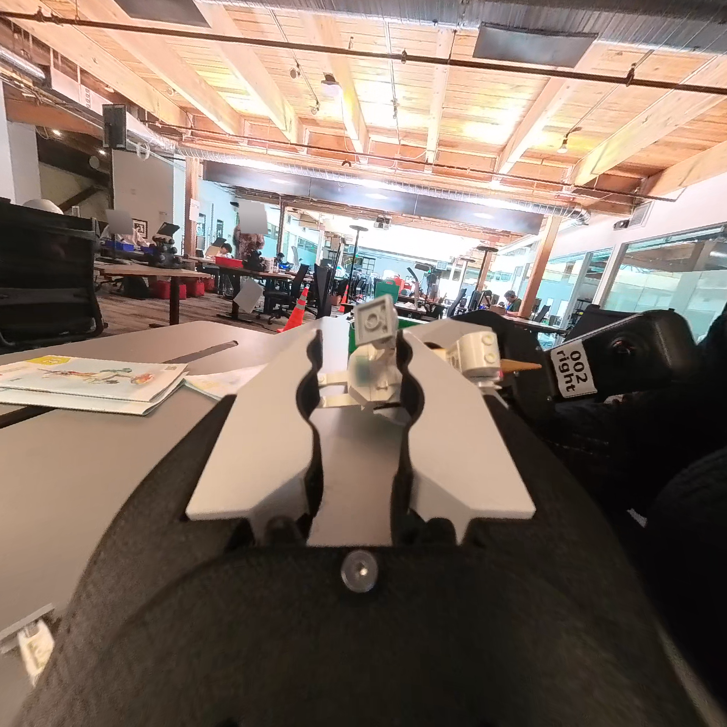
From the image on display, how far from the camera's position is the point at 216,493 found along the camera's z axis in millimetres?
66

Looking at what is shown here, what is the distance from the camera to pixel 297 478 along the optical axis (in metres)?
0.069

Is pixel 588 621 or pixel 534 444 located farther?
pixel 534 444

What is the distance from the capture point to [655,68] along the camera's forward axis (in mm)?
2756

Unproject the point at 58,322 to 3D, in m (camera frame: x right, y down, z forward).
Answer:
(-1.644, -0.220, 1.646)

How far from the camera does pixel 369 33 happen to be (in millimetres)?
3022

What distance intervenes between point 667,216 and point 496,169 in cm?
238.8

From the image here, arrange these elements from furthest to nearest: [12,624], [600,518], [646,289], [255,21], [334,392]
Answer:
[646,289] → [255,21] → [334,392] → [12,624] → [600,518]

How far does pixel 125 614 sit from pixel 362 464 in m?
0.266

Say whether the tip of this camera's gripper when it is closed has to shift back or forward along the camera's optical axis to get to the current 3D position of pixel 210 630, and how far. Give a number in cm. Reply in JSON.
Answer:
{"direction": "back", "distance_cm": 10.8}

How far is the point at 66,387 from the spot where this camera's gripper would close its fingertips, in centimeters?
36.3

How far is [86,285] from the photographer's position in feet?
5.677

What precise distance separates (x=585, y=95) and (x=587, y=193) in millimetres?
1802

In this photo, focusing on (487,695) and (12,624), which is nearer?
(487,695)

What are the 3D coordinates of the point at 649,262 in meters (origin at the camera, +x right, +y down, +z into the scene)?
(4.313, -1.525, 4.592)

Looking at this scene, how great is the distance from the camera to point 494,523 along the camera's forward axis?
2.42 inches

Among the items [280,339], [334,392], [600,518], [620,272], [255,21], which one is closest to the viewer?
[600,518]

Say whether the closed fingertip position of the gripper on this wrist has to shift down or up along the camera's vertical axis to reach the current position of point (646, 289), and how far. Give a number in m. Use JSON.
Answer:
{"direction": "up", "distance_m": 1.079}

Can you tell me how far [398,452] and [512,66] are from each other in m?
3.995

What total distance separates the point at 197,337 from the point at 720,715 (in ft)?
2.437

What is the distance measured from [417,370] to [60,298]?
2.266 m

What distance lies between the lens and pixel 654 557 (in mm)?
224

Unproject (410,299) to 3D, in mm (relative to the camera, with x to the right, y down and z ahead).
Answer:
(708, -967, 4621)

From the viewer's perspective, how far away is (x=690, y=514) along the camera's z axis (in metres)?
0.202

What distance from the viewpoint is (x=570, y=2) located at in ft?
5.541

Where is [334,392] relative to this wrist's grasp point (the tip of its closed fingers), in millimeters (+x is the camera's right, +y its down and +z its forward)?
(-45, 61, 328)

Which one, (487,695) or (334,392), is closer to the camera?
(487,695)
